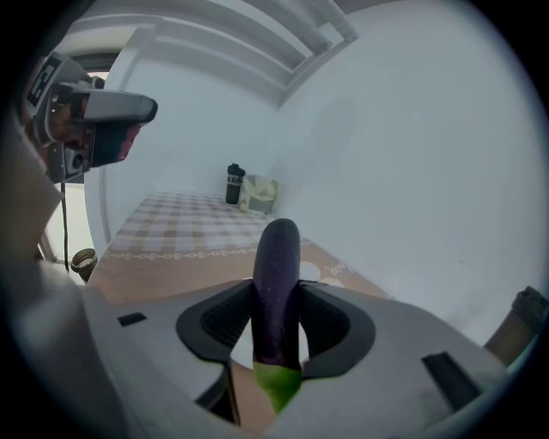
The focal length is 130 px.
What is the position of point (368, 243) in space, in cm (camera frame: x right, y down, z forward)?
(26.9, 7.4, 32.1)

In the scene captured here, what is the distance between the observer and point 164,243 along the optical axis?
0.244 m

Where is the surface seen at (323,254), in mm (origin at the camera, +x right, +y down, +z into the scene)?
(165, 125, 411)

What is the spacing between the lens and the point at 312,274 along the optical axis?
29.6 centimetres

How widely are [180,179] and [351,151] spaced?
2.618 feet

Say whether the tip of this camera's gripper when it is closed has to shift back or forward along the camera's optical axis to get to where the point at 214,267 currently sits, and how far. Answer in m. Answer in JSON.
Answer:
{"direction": "forward", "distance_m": 0.132}

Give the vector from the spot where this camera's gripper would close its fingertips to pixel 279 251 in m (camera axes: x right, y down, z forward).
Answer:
(0.011, -0.024, 0.000)

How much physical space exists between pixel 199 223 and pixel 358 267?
517 mm

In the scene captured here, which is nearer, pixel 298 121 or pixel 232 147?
pixel 298 121

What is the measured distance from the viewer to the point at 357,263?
343 mm

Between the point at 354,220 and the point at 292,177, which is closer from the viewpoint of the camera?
the point at 354,220

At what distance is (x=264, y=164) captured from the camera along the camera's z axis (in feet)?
2.599

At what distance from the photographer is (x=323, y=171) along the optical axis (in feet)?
1.484

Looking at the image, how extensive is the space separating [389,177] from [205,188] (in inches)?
32.18

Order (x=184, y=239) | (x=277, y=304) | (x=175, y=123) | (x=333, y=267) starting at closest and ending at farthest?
(x=277, y=304)
(x=184, y=239)
(x=333, y=267)
(x=175, y=123)

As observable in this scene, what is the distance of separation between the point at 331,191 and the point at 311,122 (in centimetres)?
34.5

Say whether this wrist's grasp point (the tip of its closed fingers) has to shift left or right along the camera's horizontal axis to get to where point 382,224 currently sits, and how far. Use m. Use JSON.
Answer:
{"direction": "right", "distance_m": 0.299}

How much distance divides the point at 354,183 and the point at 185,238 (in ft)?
1.660

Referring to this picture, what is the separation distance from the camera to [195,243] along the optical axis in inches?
11.15

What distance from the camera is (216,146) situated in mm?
625

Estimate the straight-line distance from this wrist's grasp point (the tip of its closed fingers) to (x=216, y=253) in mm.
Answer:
217

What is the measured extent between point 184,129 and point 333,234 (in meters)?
0.846

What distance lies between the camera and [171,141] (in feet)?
1.648

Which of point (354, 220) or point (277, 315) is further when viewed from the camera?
point (354, 220)

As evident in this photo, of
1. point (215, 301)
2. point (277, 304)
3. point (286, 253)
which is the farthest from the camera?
point (286, 253)

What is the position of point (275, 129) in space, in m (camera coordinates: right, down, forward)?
(0.006, -0.541, 0.711)

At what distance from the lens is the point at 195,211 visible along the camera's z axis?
17.83 inches
